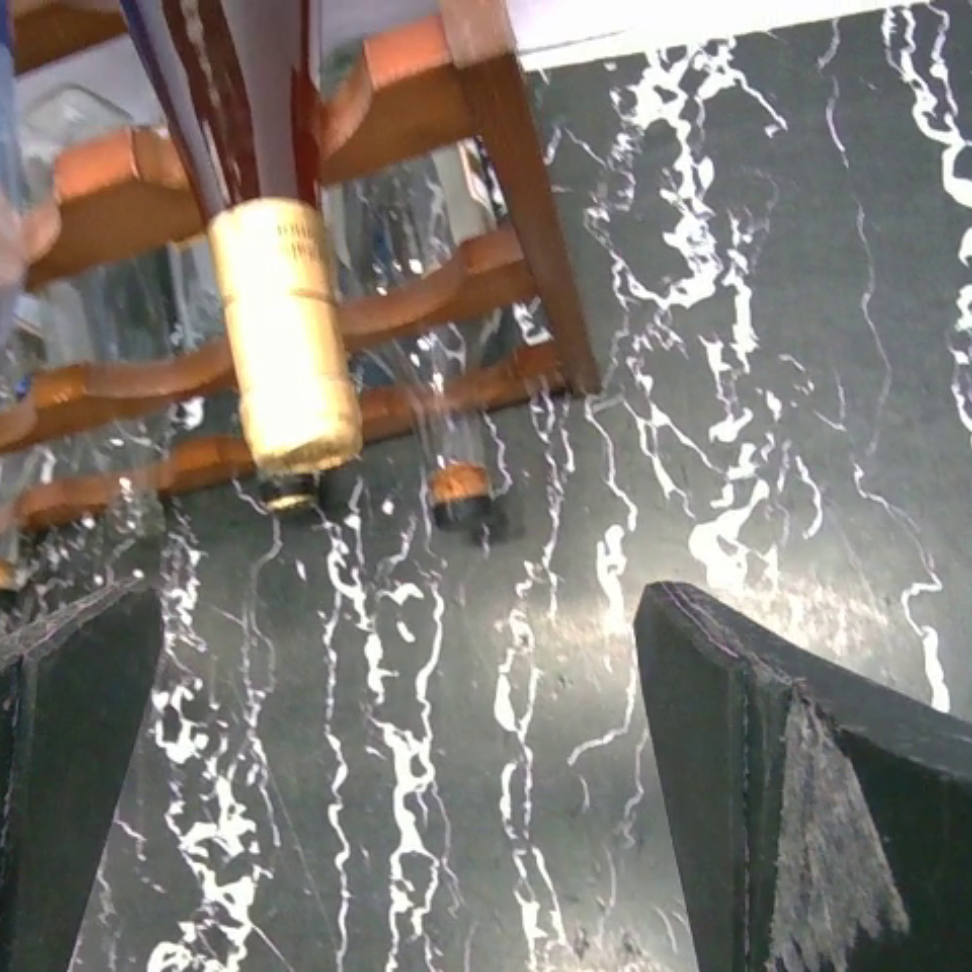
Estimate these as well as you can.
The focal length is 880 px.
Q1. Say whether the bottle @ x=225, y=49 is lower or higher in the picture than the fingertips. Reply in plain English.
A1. The bottle @ x=225, y=49 is higher in the picture.

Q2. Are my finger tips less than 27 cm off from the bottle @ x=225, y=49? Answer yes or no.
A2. yes

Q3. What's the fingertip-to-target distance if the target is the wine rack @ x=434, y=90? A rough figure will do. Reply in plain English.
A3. 15 cm in a straight line.

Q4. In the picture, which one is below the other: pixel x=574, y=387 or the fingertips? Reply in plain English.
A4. The fingertips appear below pixel x=574, y=387 in the picture.

